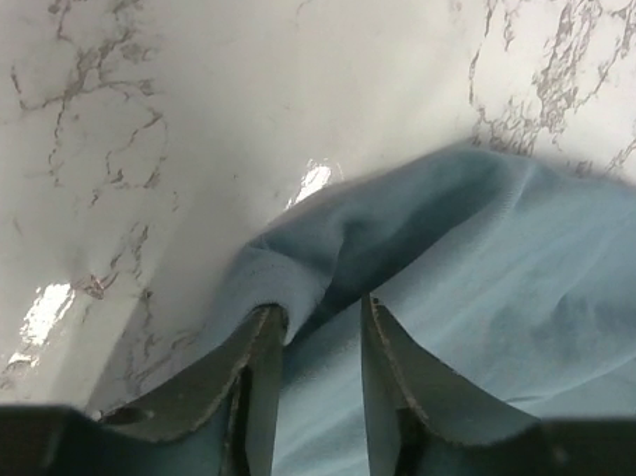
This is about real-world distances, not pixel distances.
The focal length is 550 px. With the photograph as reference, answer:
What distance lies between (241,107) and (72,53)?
4.2cm

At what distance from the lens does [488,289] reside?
226 mm

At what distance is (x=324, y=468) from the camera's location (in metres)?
0.23

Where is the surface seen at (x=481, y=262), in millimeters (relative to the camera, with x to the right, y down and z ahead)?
(62, 9, 207)

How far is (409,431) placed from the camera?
72 millimetres

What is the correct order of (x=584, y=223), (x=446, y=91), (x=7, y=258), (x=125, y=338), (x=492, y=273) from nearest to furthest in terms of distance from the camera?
(x=7, y=258) → (x=125, y=338) → (x=446, y=91) → (x=492, y=273) → (x=584, y=223)

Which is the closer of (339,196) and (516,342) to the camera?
(339,196)

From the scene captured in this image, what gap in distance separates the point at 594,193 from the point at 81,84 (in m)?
0.20

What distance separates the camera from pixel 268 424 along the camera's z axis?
0.389ft

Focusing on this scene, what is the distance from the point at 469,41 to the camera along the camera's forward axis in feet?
0.57

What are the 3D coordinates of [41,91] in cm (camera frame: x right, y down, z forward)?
(-6.0, -3.2, 11.9)

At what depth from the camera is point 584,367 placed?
0.883 ft

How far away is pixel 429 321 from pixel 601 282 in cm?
13.1

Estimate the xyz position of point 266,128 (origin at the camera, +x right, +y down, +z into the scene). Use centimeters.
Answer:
(-1.4, -3.0, 15.1)

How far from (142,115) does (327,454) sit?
0.16 m

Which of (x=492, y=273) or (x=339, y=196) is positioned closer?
(x=339, y=196)

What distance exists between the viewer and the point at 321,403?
0.632ft

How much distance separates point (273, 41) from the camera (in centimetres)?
14.1

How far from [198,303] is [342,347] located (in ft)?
0.16

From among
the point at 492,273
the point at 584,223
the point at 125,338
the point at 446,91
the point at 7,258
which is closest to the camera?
the point at 7,258

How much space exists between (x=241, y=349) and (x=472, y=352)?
16.3cm

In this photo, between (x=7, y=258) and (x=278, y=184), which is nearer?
(x=7, y=258)

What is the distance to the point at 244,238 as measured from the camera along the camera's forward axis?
0.16 m
